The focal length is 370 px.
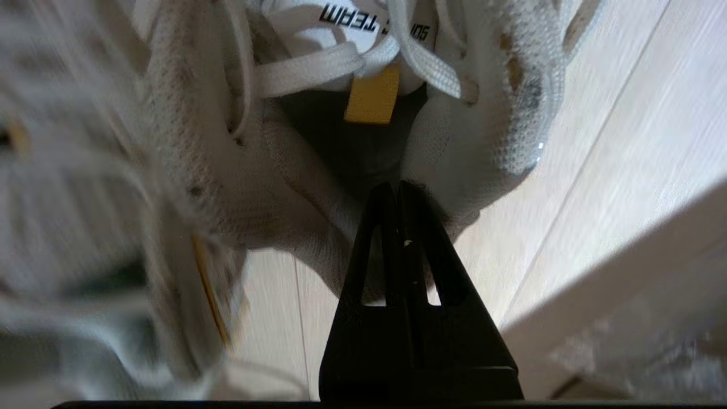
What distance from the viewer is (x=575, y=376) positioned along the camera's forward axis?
44.9 cm

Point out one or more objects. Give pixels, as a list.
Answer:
- shoe [483,124]

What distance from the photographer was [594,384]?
46.0cm
